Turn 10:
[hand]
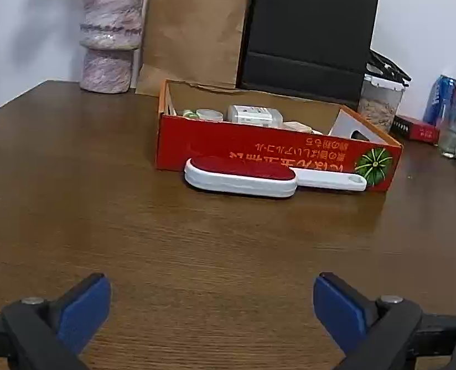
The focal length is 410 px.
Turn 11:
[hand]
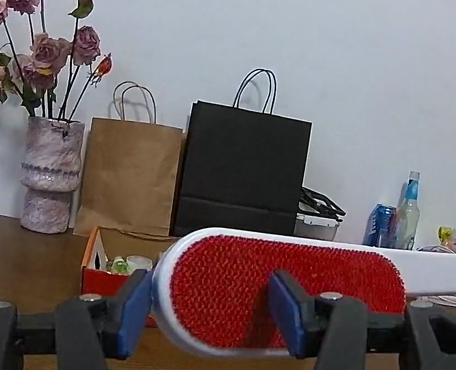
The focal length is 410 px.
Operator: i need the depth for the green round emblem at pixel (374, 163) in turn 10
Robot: about 54 cm
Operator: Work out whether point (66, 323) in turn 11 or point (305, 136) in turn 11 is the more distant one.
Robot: point (305, 136) in turn 11
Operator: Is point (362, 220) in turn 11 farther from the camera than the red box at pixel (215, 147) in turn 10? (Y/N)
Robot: Y
